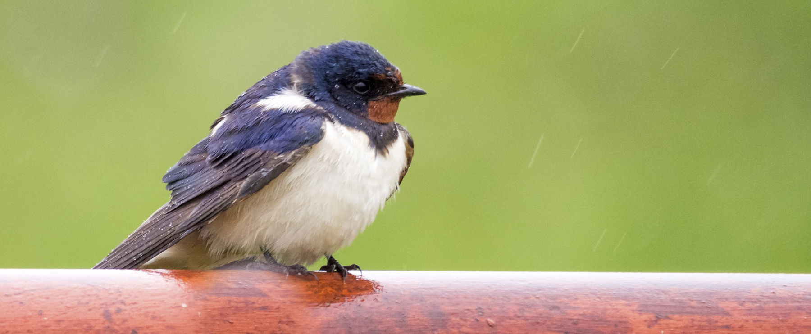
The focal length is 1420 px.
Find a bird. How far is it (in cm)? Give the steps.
Location: (283, 169)
Edges: (93, 267), (407, 84)
Size in the image = √((407 - 93)² + (267 - 84)²) = 363 px
Real size ≈ 13.3 cm
Distance = focal length · real size / size in the image = 1420 · 13.3 / 363 = 52.0 cm
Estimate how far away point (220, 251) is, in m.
0.528
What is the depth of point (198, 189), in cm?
51.9
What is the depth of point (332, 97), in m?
0.530
